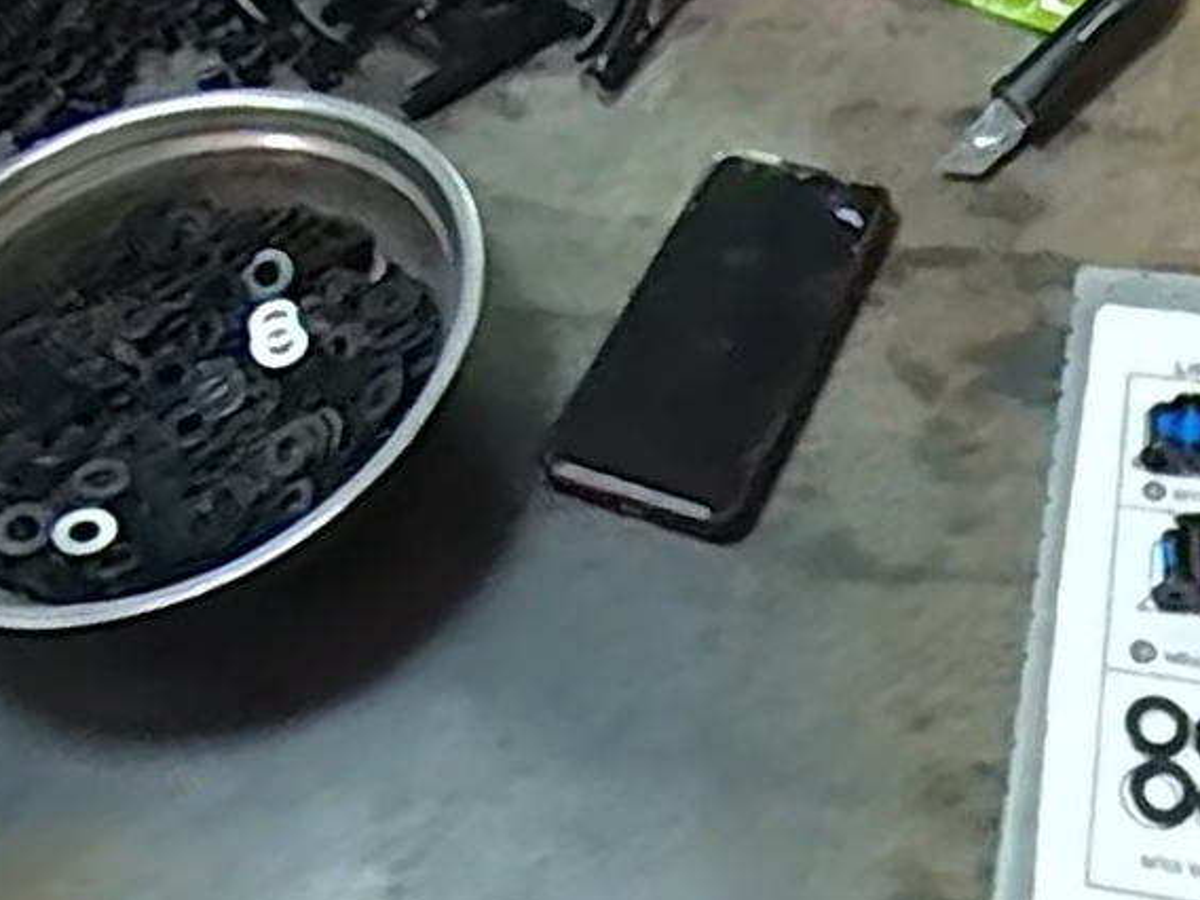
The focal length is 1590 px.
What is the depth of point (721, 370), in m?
0.586
